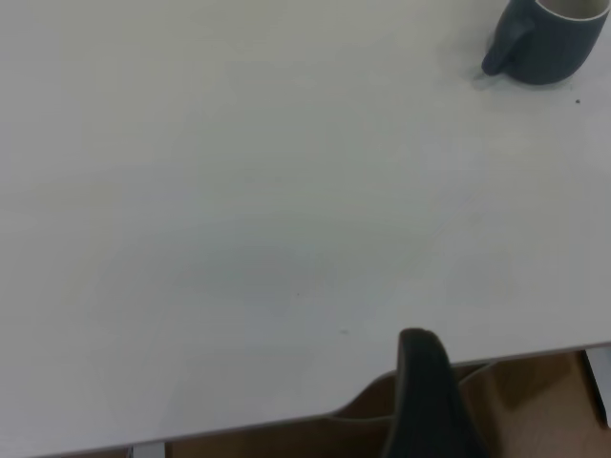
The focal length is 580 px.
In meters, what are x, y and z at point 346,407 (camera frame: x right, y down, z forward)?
(0.027, 0.137, 0.466)

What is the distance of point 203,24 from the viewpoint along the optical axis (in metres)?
0.623

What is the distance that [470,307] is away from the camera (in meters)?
0.506

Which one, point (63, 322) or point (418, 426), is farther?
point (63, 322)

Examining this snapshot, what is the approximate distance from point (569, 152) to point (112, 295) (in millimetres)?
450

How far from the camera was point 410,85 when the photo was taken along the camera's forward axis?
605 millimetres

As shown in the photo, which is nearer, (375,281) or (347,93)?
(375,281)

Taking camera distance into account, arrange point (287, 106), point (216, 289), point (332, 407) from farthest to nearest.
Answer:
point (287, 106)
point (216, 289)
point (332, 407)

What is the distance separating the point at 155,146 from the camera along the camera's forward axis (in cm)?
55.7

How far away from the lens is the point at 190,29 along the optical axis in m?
0.620

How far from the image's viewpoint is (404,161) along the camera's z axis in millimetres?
566

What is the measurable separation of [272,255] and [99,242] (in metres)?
0.150

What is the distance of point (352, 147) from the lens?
0.569m

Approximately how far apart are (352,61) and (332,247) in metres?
0.215

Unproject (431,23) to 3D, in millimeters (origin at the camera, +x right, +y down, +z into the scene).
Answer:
(130, -232, 642)

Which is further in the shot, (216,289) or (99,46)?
(99,46)

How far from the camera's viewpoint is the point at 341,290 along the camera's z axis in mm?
507

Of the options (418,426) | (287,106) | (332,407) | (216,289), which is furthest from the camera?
(287,106)

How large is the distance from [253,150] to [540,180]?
27.7 centimetres

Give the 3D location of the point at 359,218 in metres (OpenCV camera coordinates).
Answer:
(0.044, -0.017, 0.537)

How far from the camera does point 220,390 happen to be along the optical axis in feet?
1.528

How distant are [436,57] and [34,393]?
494mm

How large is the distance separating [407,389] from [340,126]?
49.9 centimetres
